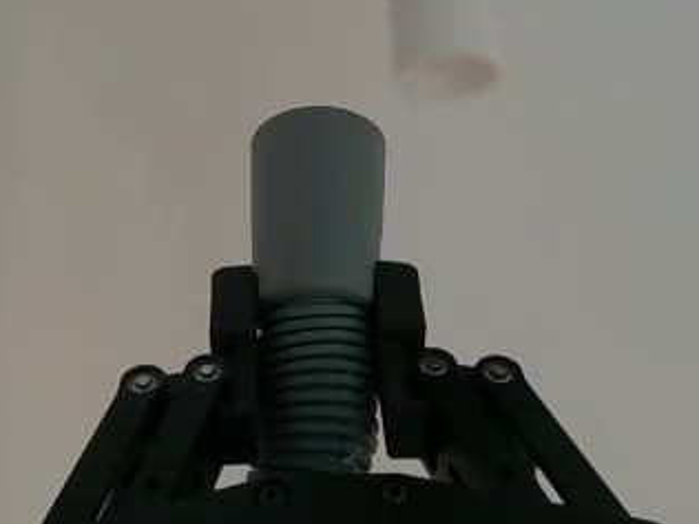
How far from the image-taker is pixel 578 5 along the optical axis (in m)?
0.424

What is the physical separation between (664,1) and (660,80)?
4.0 centimetres

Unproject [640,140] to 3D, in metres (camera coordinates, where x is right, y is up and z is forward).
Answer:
(0.140, 0.059, 0.427)

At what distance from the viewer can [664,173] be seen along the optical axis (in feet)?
1.407

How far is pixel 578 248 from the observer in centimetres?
42.2

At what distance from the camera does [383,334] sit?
0.161 m

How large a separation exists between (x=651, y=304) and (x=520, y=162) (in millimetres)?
91

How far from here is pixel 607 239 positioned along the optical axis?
424 millimetres

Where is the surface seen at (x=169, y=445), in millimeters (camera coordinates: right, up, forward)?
(-29, -29, 141)

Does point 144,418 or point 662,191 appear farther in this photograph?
point 662,191

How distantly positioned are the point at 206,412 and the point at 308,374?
0.071ft

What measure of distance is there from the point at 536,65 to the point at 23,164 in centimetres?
25.4

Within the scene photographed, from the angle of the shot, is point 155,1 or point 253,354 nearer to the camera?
point 253,354

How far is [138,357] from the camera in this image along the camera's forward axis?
42.3cm

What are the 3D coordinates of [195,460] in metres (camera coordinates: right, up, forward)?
(-0.025, -0.032, 0.143)

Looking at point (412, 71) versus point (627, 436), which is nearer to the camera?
point (412, 71)

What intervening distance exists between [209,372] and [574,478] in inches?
2.43

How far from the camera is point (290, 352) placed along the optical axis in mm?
161

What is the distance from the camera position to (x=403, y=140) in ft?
1.362

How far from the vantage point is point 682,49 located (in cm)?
42.9

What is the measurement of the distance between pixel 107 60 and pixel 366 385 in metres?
0.318
